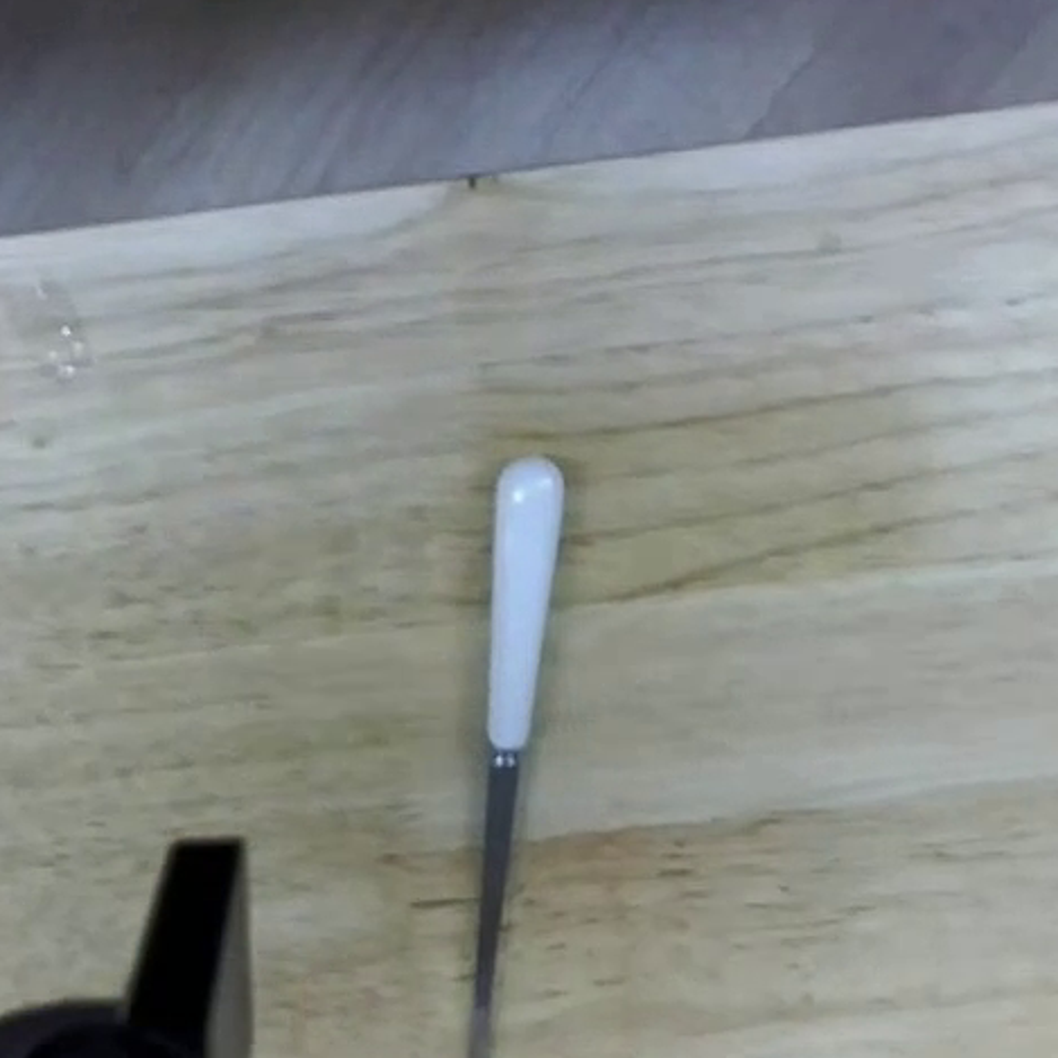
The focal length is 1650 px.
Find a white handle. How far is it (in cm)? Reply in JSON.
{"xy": [529, 495], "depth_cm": 33.3}
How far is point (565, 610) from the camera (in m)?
0.347
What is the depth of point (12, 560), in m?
0.343
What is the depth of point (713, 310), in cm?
33.0
